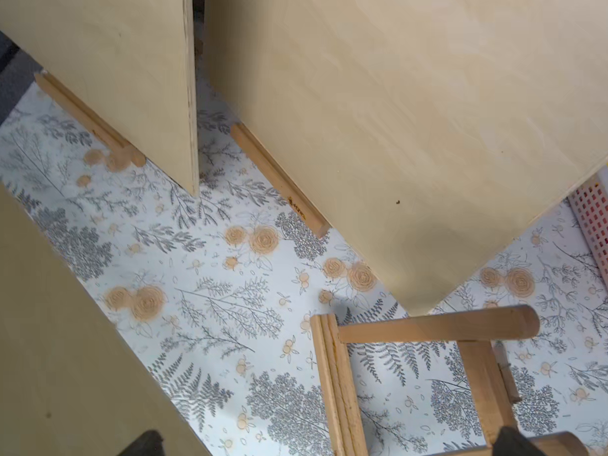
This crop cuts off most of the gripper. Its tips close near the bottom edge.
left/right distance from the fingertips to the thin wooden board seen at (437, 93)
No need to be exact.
9 centimeters to the right

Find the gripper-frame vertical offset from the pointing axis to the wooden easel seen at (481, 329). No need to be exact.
5 centimeters down

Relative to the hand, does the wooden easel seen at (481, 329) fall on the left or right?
right

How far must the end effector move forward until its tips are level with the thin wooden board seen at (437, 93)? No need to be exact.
approx. 24 centimeters

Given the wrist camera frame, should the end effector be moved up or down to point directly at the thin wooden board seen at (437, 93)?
up

